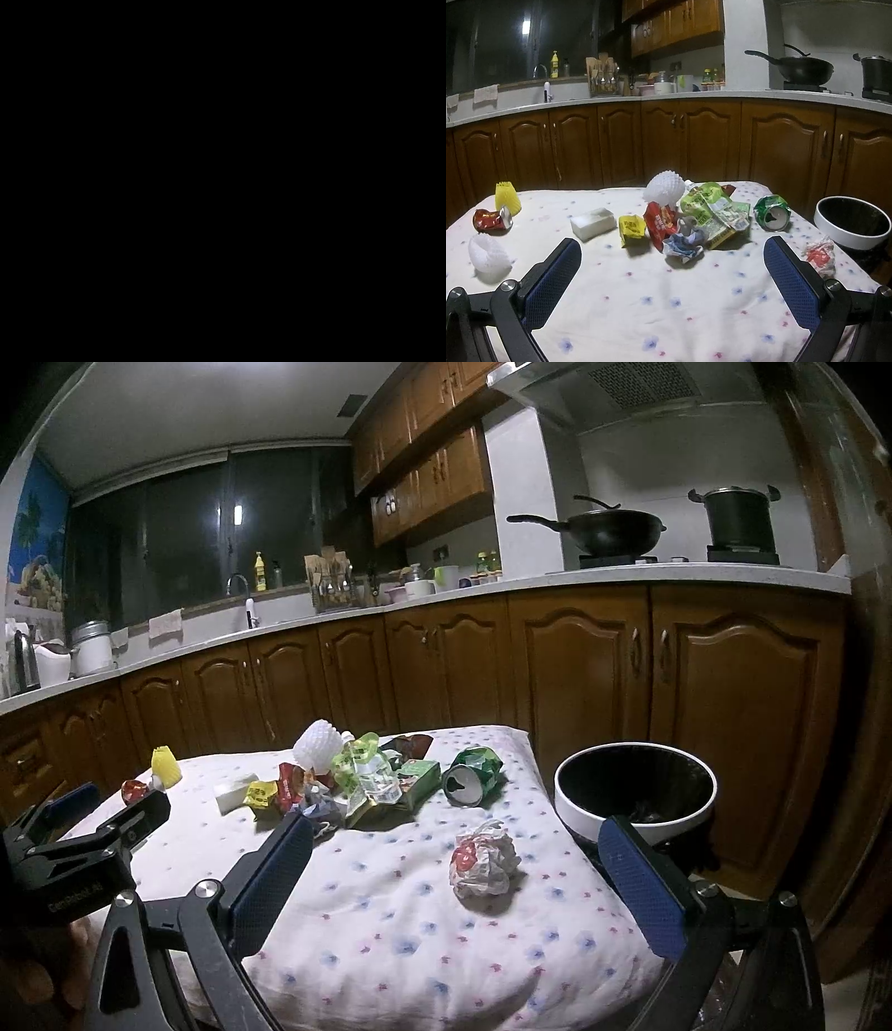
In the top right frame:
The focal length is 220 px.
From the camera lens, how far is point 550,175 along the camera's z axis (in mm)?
1359

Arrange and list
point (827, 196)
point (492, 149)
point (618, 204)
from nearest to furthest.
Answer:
point (618, 204)
point (827, 196)
point (492, 149)

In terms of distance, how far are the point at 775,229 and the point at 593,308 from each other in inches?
13.57

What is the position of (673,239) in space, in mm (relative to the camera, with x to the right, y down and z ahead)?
(6, 90, 335)

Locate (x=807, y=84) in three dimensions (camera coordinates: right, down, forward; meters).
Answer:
(0.694, -0.483, 0.874)

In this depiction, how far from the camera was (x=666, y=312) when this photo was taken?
23.2 cm

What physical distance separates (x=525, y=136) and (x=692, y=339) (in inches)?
57.27

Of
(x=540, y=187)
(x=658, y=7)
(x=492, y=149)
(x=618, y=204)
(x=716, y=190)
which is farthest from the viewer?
(x=658, y=7)

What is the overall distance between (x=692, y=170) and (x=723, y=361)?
4.033 ft

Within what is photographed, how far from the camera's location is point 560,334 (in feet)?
0.610

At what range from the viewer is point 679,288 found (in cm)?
27.0

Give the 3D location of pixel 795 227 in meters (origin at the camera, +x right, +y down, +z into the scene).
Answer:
(0.250, 0.094, 0.383)

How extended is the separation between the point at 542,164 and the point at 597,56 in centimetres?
130.9

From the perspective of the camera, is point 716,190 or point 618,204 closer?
point 716,190

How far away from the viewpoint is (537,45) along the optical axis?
1.548 metres

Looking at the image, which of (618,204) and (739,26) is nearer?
(618,204)

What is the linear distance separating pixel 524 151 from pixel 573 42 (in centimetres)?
129.3

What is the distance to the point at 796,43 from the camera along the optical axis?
3.537ft

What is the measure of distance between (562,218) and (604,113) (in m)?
1.209

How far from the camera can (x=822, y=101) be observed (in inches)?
25.32

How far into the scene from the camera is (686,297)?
25.4 cm

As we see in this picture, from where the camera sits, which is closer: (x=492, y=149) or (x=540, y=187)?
(x=492, y=149)

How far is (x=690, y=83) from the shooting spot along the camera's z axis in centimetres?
156.0
